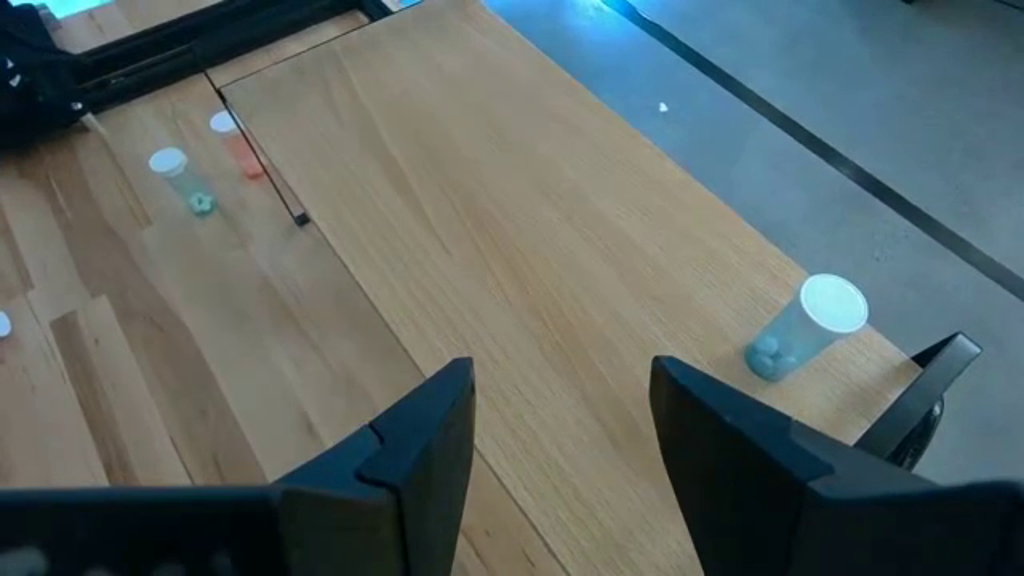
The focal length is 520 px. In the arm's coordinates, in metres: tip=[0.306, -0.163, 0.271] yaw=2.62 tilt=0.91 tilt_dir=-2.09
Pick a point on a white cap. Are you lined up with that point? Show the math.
White cap: pixel (834, 303)
Where the gripper would land if lowered vertically: (547, 496)
Offset right in the picture ≈ 0.111 m
Offset up in the picture ≈ 0.060 m
Picture right, in the arm's axes = (cos(yaw), sin(yaw)) = (cos(2.62), sin(2.62)) = (-0.867, 0.498)
Picture up, in the arm's axes = (-sin(yaw), cos(yaw)) = (-0.498, -0.867)
Move = offset right × picture right + offset up × picture up = 0.111 × (-0.867, 0.498) + 0.060 × (-0.498, -0.867) = (-0.126, 0.003) m
Target = tip + move = (0.306, -0.163) + (-0.126, 0.003) = (0.180, -0.160) m
Distance to move = √((-0.126)² + 0.003²) = 0.126 m
Lined up (within 0.02 m)? 0.126 ≥ 0.02, so no
